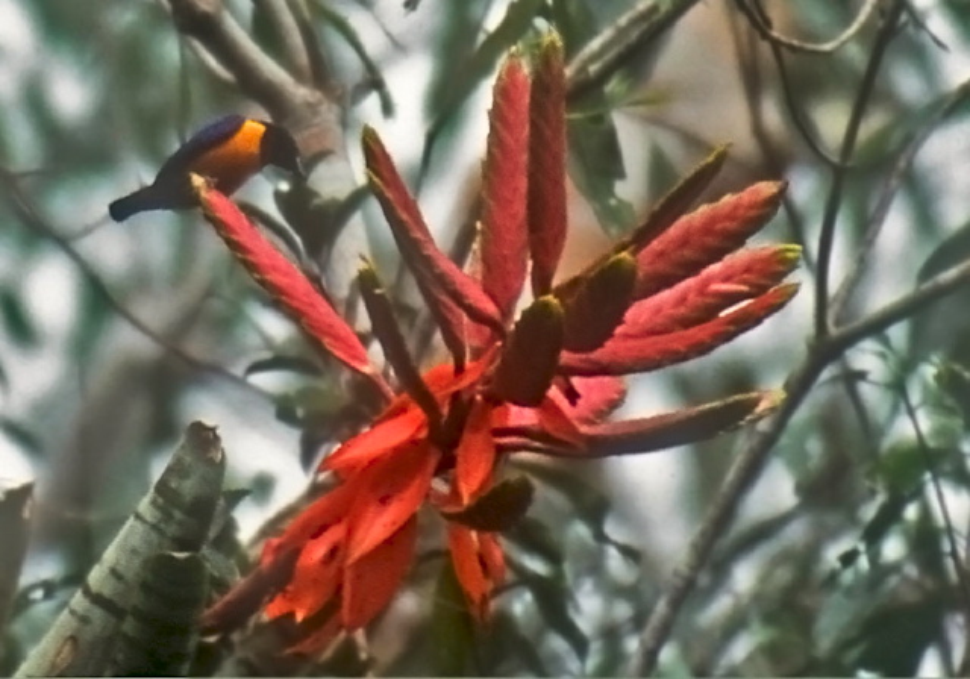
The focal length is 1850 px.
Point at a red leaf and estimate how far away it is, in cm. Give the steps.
Pixel: (546, 162)
Opposite edges: (546, 293), (549, 32)
Span in the image = √((549 − 546)² + (293 − 32)²) = 261 px
Actual span ≈ 12.5 cm
Distance from the camera = focal length × actual span ÷ span in the image = 1850 × 12.5 ÷ 261 = 88.6 cm
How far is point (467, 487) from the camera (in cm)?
89.8
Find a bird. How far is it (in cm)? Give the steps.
Pixel: (214, 162)
Opposite edges: (108, 209), (288, 132)
Span in the image = √((288 − 108)² + (209 − 132)²) = 196 px
Actual span ≈ 11.8 cm
Distance from the camera = focal length × actual span ÷ span in the image = 1850 × 11.8 ÷ 196 = 111.4 cm
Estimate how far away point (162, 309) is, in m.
1.215
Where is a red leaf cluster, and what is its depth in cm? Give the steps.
Pixel: (506, 353)
Opposite edges: (265, 608), (720, 153)
Span in the image = √((720 − 265)² + (608 − 153)²) = 643 px
Actual span ≈ 31.9 cm
Distance from the camera = focal length × actual span ÷ span in the image = 1850 × 31.9 ÷ 643 = 91.8 cm
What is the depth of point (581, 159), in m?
1.229
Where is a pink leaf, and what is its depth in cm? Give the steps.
Pixel: (506, 187)
Opposite edges: (503, 317), (513, 56)
Span in the image = √((513 − 503)² + (317 − 56)²) = 261 px
Actual span ≈ 12.9 cm
Distance from the camera = focal length × actual span ÷ span in the image = 1850 × 12.9 ÷ 261 = 91.4 cm
